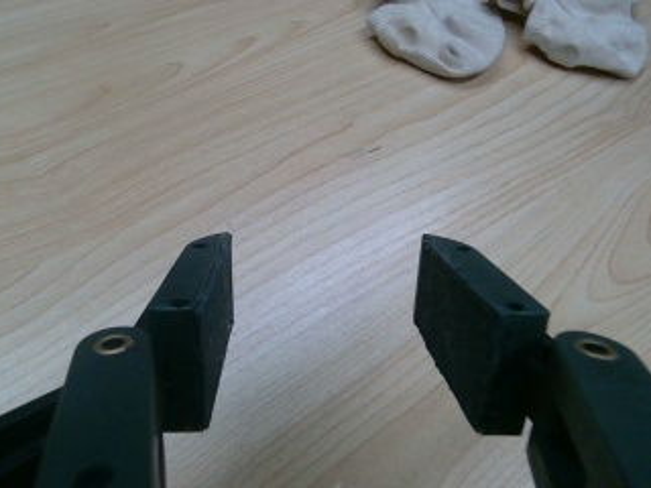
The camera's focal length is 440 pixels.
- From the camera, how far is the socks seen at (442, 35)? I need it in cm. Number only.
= 26.1
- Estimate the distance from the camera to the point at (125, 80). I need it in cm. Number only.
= 23.0
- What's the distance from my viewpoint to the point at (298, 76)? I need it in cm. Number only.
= 24.5
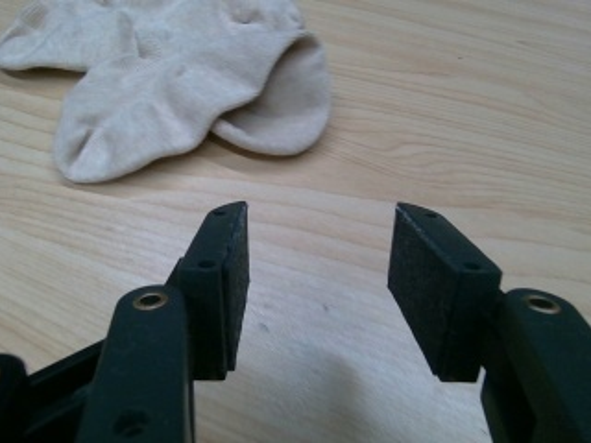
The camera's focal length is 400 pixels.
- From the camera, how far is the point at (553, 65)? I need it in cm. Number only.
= 25.0
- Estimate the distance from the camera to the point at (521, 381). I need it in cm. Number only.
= 6.0
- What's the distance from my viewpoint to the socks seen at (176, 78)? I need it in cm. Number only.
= 18.1
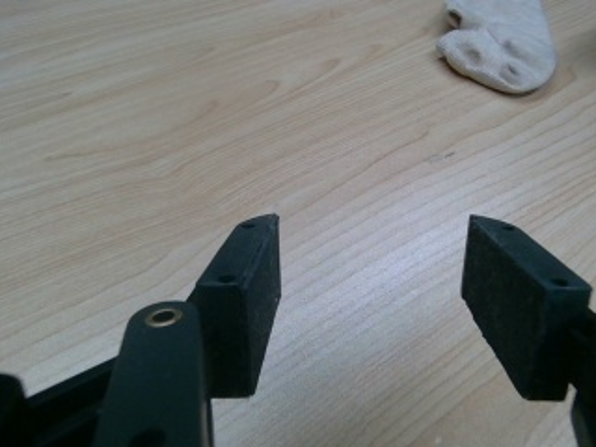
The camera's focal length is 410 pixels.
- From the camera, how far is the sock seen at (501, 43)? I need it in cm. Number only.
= 26.4
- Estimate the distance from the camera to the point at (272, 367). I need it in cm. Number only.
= 15.3
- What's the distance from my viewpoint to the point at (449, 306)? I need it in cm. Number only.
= 16.3
